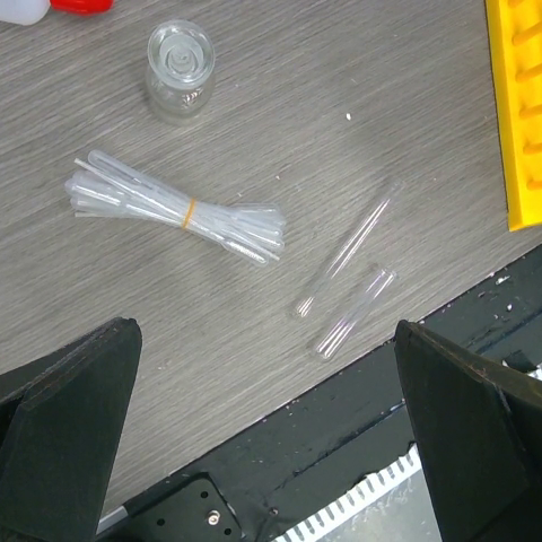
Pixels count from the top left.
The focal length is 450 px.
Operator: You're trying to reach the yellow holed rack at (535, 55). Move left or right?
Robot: right
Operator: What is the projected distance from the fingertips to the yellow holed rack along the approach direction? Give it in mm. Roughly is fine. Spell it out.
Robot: three hundred sixteen millimetres
